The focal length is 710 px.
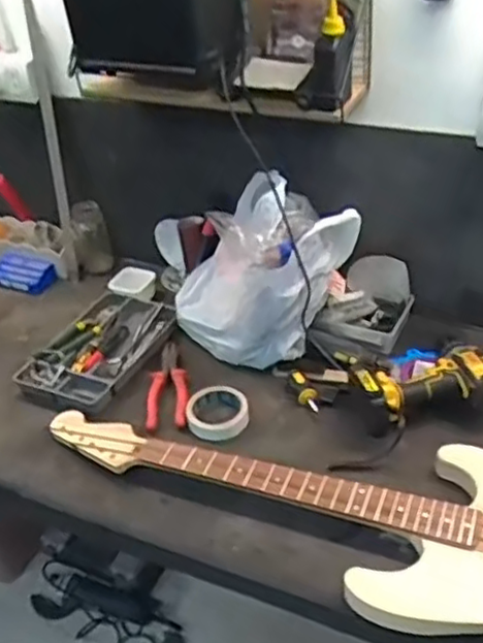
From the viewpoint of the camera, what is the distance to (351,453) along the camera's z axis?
3.303 ft

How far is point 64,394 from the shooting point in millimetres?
1146

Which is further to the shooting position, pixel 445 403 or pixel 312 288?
pixel 312 288

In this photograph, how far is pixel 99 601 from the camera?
5.301 ft

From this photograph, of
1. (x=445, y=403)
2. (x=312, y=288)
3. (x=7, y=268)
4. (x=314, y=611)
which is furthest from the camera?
(x=7, y=268)

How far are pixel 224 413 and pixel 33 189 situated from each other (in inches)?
39.79

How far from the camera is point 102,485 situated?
100.0cm

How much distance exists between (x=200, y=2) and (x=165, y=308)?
0.536m

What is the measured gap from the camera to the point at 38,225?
1.495 meters

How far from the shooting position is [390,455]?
3.226ft

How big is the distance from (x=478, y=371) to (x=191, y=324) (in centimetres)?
48.7

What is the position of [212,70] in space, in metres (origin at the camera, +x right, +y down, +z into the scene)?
(-0.041, -0.354, 1.026)

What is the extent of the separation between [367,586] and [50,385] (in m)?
0.625

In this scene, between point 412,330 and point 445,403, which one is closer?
point 445,403

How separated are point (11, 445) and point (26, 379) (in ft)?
0.454

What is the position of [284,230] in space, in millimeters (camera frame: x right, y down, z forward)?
(65, -136, 1073)

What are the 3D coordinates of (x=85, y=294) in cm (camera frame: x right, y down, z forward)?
(-31.1, -5.3, 142.6)

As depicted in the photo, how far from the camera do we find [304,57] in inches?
41.65

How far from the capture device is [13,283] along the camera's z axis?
144.5 cm

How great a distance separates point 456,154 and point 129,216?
71.3cm

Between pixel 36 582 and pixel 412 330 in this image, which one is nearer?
pixel 412 330

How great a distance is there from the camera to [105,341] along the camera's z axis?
1.253m

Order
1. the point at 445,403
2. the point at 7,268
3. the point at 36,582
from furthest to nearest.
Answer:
the point at 36,582
the point at 7,268
the point at 445,403
